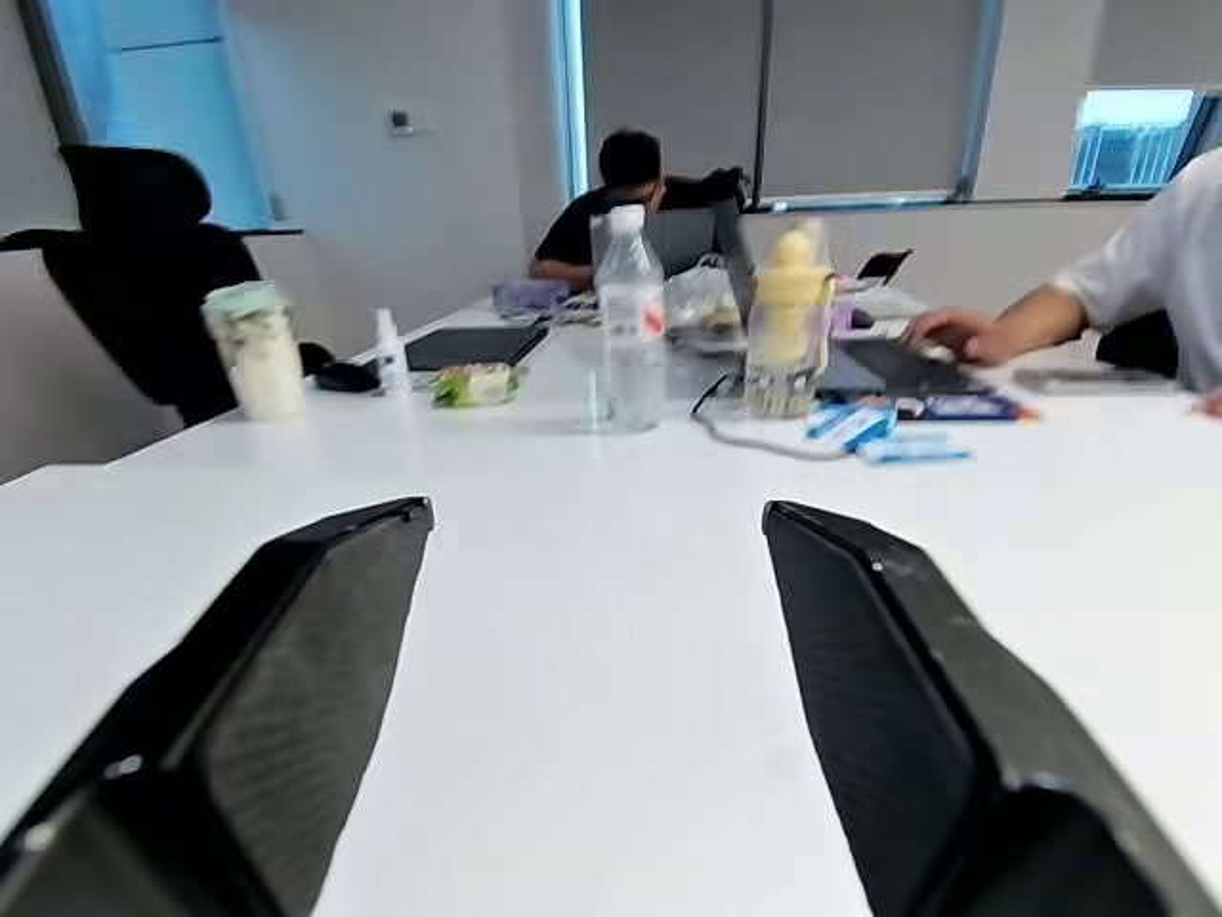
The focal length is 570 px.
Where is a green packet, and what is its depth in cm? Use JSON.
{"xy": [478, 383], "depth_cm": 75.6}
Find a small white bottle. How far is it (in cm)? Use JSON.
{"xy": [631, 277], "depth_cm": 58.3}
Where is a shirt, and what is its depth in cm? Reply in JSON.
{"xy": [1159, 262], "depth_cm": 79.6}
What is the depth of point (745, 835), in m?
0.227
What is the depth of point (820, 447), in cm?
58.3
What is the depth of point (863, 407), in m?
0.674
